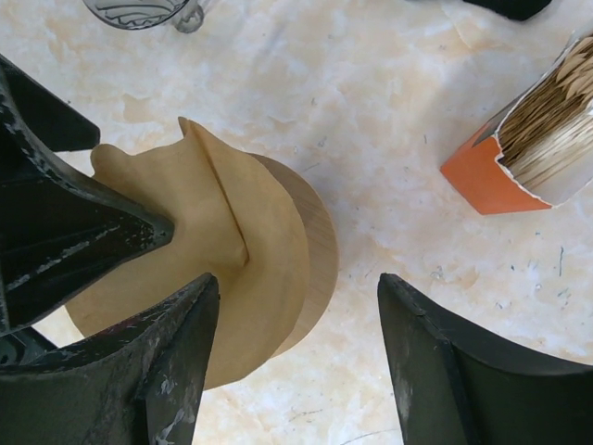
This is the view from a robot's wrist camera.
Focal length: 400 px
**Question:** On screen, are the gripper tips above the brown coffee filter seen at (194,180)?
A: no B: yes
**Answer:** A: no

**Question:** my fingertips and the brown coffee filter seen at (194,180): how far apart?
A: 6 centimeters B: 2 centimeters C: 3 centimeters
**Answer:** A: 6 centimeters

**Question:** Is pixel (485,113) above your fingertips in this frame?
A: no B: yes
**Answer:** B: yes

